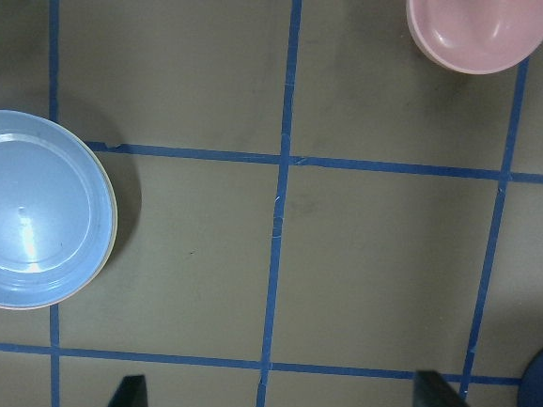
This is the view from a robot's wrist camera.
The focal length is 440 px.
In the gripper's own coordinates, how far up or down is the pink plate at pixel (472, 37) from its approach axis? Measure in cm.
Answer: Up: 21.4 centimetres
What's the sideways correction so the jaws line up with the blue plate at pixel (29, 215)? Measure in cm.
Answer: Left: 24.7 centimetres
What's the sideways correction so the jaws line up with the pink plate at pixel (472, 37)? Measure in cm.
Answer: Right: 21.4 centimetres
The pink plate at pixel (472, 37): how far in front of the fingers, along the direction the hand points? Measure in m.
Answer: Around 0.301 metres
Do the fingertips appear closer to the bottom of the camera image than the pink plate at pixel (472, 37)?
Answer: Yes
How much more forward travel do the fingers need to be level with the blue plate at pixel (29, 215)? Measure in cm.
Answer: Around 31.9 centimetres
